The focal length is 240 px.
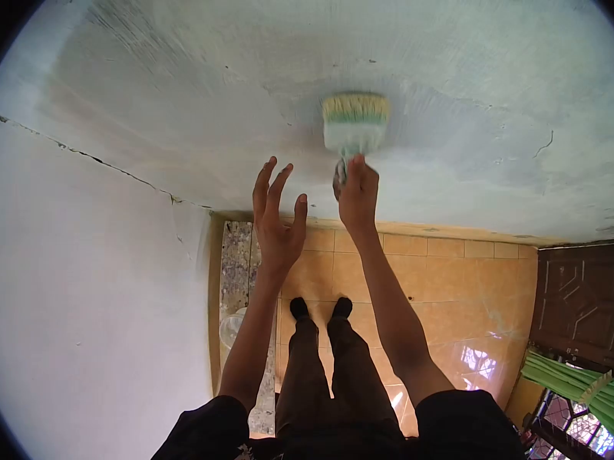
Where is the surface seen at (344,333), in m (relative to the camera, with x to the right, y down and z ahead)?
(0.211, 0.584, 1.237)

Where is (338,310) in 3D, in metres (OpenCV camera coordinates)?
(0.187, 0.480, 1.342)

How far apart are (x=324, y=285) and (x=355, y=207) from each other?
3.725 ft

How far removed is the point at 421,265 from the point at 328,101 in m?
1.375

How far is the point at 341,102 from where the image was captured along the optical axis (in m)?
0.221

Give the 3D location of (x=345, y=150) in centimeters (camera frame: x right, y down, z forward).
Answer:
(4.7, -9.8, 27.9)

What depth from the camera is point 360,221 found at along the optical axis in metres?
0.330

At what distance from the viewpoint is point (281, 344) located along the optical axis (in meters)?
1.308

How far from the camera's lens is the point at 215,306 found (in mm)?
957

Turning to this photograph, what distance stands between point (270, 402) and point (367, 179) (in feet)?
3.438

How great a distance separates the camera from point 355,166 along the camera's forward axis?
290mm

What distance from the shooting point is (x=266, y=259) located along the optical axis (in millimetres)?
351

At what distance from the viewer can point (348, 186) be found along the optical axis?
0.310 metres

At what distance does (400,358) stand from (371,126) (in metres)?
0.356

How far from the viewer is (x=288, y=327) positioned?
4.420ft

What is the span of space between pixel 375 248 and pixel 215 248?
2.974 ft

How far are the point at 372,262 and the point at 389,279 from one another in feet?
0.131

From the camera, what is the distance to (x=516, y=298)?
1198 millimetres
